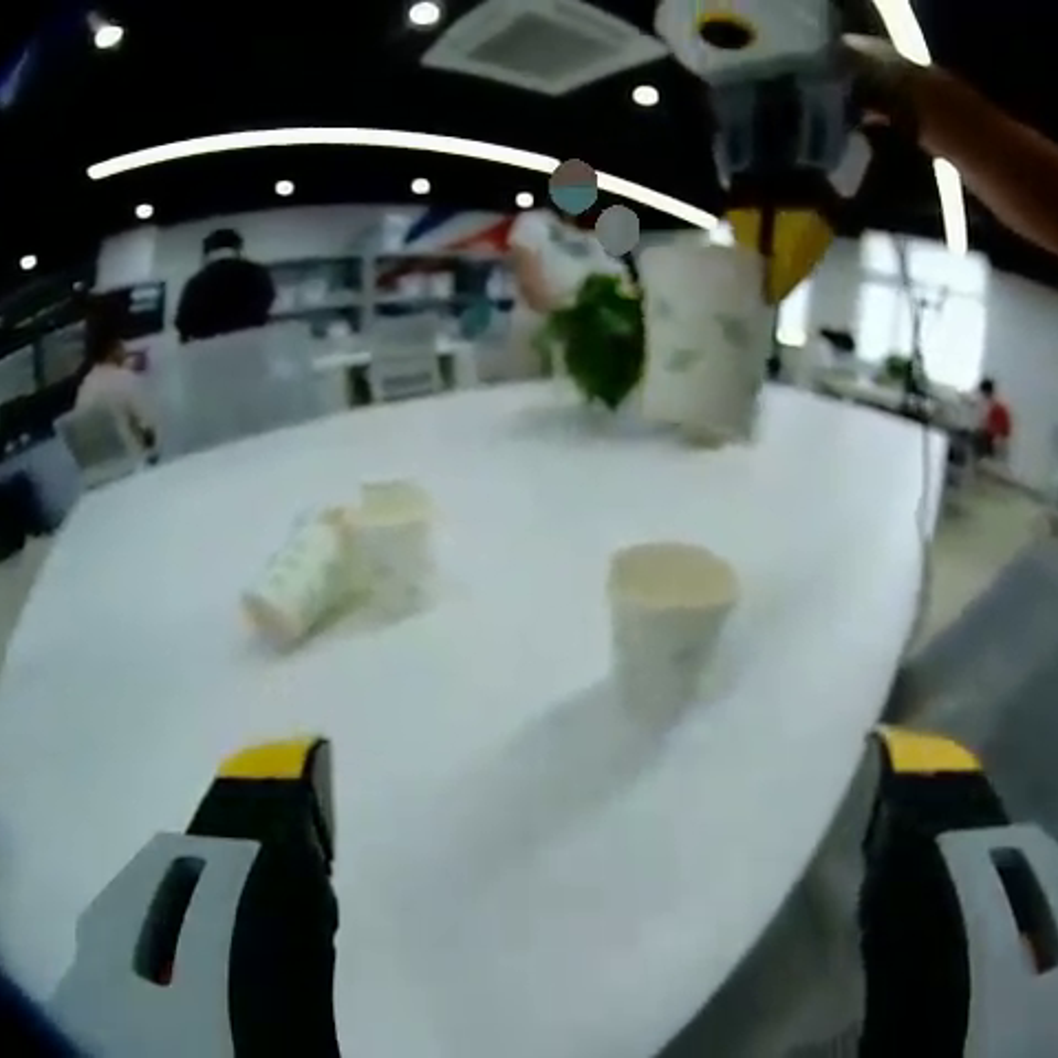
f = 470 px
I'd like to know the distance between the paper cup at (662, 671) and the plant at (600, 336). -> Roughly 640 mm.
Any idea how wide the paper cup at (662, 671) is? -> Roughly 56 mm.
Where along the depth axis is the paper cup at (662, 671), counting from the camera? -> Roughly 250 mm.
